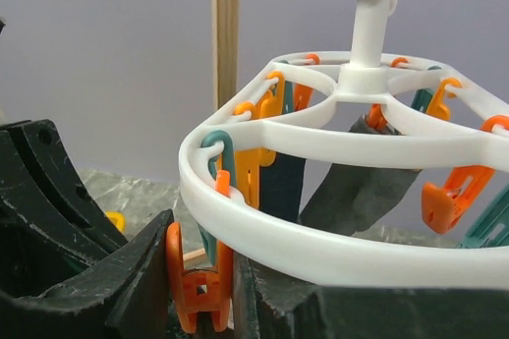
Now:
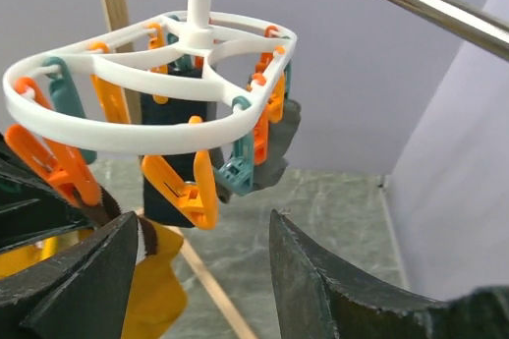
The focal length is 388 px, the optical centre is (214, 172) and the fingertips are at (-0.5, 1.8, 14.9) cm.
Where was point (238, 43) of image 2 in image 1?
[398, 81]
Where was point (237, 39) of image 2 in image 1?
[396, 77]
